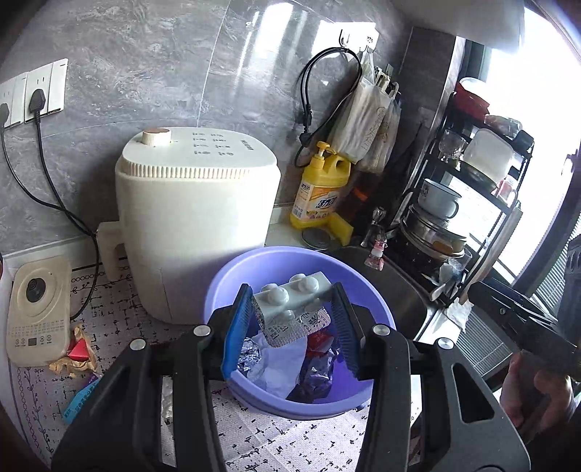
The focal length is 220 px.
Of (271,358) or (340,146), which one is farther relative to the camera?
(340,146)

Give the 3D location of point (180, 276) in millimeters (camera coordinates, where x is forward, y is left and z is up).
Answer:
(237, 129, -51)

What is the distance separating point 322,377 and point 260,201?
233mm

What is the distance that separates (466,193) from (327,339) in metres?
0.718

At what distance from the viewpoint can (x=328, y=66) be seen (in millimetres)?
418

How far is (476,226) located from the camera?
1.934 feet

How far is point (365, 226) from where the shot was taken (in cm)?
66.0

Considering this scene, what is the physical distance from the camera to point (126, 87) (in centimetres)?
22.5

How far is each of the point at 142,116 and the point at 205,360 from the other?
38.6 cm

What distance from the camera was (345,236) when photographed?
61.3 centimetres

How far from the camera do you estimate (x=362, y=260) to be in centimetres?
65.1

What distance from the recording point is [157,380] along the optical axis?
5.9 cm

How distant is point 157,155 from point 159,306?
203mm

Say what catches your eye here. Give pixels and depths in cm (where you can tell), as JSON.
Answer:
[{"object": "flat cream appliance", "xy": [38, 308]}, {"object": "blue packet", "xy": [81, 397]}, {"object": "purple bucket", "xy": [254, 265], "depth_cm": 24.9}, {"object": "foil ball", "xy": [248, 358], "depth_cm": 23.4}, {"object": "blister pack", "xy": [293, 314], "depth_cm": 11.1}, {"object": "crumpled brown wrapper", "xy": [73, 358]}]

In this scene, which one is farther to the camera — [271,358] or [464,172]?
[464,172]

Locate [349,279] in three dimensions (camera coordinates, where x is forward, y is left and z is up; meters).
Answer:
(0.267, -0.074, -0.057)

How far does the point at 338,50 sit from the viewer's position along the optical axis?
388mm

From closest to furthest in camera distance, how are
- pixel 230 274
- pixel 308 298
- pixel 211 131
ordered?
pixel 308 298, pixel 230 274, pixel 211 131
